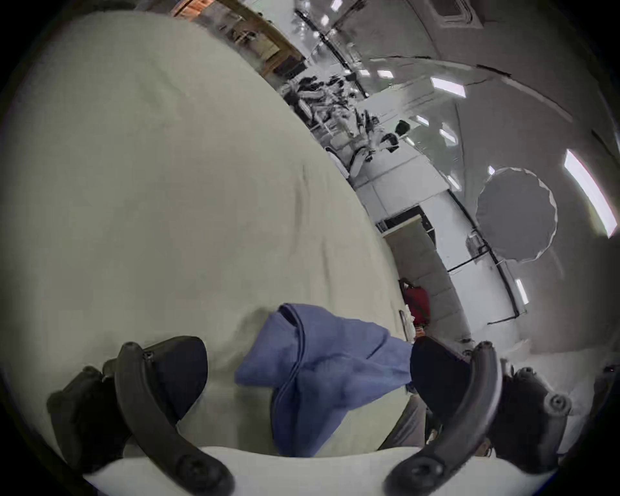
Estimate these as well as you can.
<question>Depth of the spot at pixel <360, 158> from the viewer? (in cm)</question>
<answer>approximately 240.7 cm</answer>
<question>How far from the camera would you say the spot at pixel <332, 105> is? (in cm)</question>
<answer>approximately 370.9 cm</answer>
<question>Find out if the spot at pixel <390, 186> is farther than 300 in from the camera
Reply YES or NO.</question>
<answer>NO</answer>
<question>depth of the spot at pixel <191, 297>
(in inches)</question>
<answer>approximately 3.3 in</answer>
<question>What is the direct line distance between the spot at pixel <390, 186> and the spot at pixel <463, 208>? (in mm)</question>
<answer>approximately 5469 mm</answer>
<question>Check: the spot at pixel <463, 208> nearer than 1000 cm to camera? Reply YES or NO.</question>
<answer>YES</answer>
